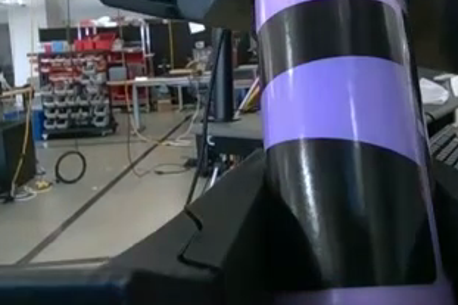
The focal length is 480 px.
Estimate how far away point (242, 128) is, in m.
1.043
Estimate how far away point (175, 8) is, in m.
0.178
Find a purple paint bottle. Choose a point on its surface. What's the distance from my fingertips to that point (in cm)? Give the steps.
Where the fingertips would meet: pixel (346, 172), depth ~ 11.0 cm
Purple paint bottle: pixel (367, 298), depth ~ 7.3 cm
Forward = object depth - fingertip depth = 7.3 - 11.0 = -3.7 cm
Right of the fingertips ~ 0.0 cm
Down from the fingertips ~ 1.3 cm
Straight-line distance = sqrt(forward**2 + right**2 + down**2) = sqrt((-3.7)**2 + 0.0**2 + 1.3**2) = 3.9 cm
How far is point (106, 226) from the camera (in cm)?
314.7
